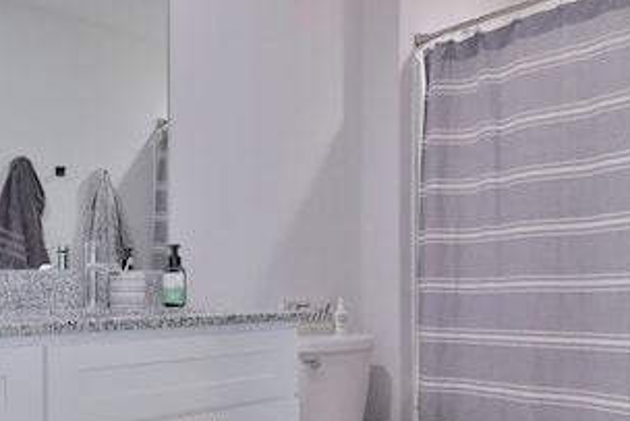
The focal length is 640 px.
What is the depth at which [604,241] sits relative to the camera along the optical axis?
2186 millimetres

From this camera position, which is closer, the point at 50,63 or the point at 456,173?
the point at 50,63

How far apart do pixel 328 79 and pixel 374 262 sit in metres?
0.73

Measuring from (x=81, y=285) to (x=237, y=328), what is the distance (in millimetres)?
528

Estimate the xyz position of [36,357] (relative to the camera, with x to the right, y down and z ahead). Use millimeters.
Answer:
(-504, 266, 1085)

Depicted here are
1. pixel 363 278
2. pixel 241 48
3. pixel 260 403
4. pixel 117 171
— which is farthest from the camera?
pixel 363 278

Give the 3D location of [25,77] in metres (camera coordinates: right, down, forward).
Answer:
(-0.79, -0.36, 1.68)

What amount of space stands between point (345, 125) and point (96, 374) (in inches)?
65.7

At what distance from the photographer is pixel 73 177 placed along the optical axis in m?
1.75

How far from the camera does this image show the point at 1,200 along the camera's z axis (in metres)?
1.58

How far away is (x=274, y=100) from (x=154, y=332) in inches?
48.1

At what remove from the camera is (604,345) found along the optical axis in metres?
2.15

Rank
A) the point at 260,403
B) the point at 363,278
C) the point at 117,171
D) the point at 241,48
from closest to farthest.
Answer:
the point at 260,403 → the point at 117,171 → the point at 241,48 → the point at 363,278

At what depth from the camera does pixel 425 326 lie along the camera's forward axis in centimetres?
251

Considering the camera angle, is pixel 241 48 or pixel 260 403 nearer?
pixel 260 403

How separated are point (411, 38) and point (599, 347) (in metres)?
1.31

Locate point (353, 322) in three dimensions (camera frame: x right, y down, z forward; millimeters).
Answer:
(142, 452, 2604)

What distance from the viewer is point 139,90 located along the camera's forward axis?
6.24 feet

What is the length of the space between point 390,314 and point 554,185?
0.73 metres

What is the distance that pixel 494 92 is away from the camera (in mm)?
2465

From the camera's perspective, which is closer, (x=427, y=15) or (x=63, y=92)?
(x=63, y=92)

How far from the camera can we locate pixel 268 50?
2306mm

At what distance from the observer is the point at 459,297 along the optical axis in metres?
2.45
